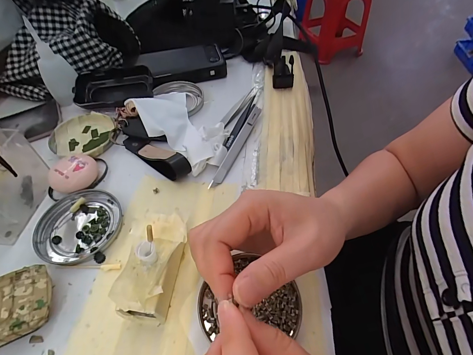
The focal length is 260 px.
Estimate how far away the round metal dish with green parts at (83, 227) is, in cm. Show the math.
Edges: (35, 227), (121, 227)
True size parallel to the image plane ≈ 8.5 cm
Size in pixels = 121 − 35 = 86 px
Depth = focal length × true size ÷ size in pixels = 260 × 8.5 ÷ 86 = 25.7 cm
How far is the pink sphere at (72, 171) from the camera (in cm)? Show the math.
Edges: (48, 174), (98, 174)
True size parallel to the image plane ≈ 5.5 cm
Size in pixels = 98 − 48 = 50 px
Depth = focal length × true size ÷ size in pixels = 260 × 5.5 ÷ 50 = 28.6 cm
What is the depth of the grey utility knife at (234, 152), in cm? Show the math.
Edges: (258, 107), (213, 186)
True size parallel to the image plane ≈ 11.2 cm
Size in pixels = √((258 − 213)² + (186 − 107)²) = 91 px
Depth = focal length × true size ÷ size in pixels = 260 × 11.2 ÷ 91 = 32.0 cm
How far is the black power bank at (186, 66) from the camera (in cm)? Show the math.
Edges: (134, 64), (220, 51)
True size parallel to the image plane ≈ 13.8 cm
Size in pixels = √((220 − 134)² + (64 − 51)²) = 87 px
Depth = focal length × true size ÷ size in pixels = 260 × 13.8 ÷ 87 = 41.2 cm
